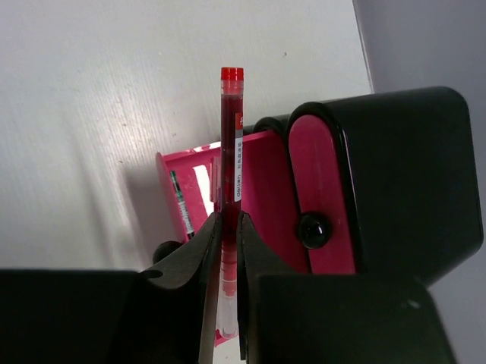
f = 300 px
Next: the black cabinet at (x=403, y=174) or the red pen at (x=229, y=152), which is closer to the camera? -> the red pen
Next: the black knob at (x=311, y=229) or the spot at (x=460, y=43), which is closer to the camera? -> the black knob at (x=311, y=229)
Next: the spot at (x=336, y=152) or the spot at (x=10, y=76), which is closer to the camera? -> the spot at (x=336, y=152)
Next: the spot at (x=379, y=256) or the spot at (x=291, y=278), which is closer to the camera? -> the spot at (x=291, y=278)
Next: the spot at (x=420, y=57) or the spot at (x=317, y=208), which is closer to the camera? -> the spot at (x=317, y=208)
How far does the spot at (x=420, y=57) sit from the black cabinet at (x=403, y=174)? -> approximately 31.6 cm
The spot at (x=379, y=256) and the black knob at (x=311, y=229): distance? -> approximately 5.8 cm
